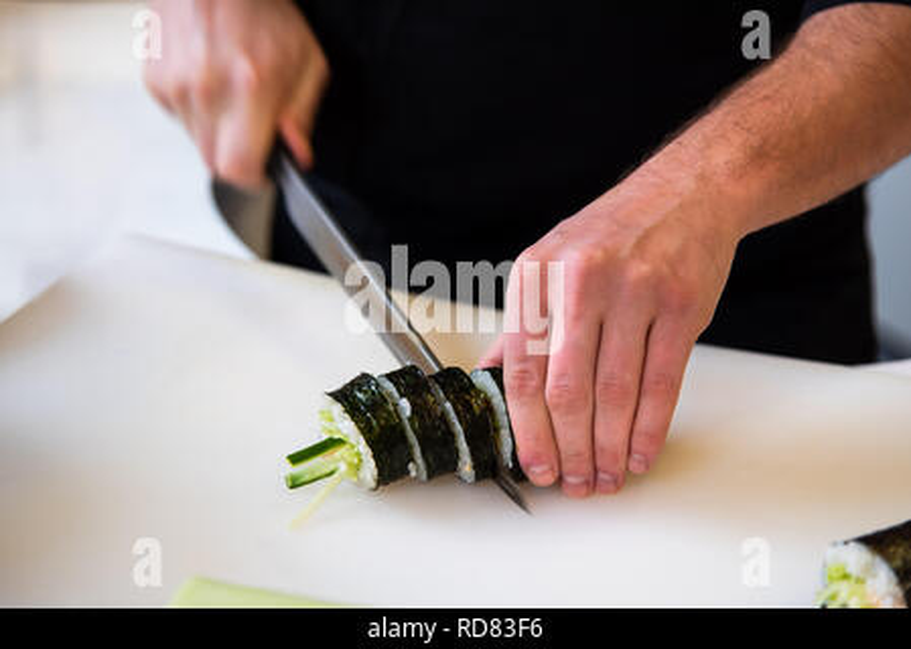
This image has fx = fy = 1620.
dist the point at <254, 57> to the knife at <370, 280> - 16 cm
measured depth of the knife - 73 cm
nearer to lens (the point at <254, 57> / the point at <13, 380>) - The point at <13, 380>
depth at the point at <360, 524> - 63 cm
